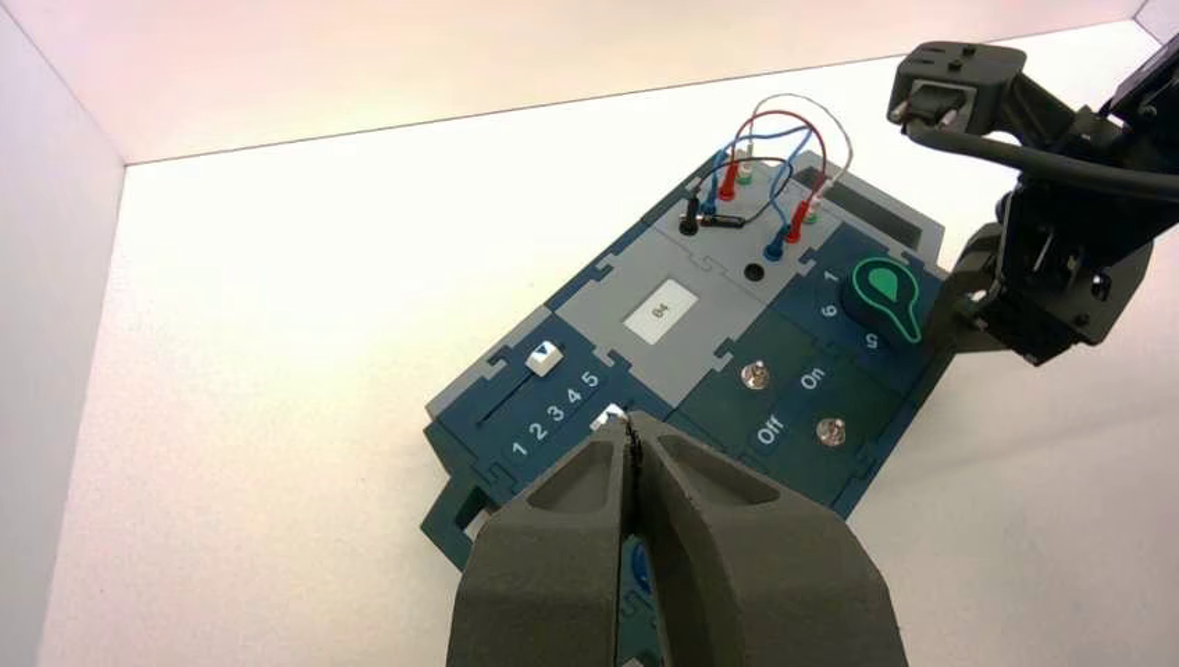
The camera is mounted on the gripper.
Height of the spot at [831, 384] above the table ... 0.088 m
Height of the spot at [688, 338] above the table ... 0.088 m
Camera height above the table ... 0.415 m
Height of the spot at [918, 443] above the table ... 0.000 m
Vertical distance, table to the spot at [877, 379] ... 0.088 m
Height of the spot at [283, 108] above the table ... 0.041 m
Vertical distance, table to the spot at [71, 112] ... 0.077 m
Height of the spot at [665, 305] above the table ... 0.088 m
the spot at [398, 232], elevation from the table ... 0.000 m
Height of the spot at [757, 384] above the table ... 0.088 m
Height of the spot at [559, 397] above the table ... 0.088 m
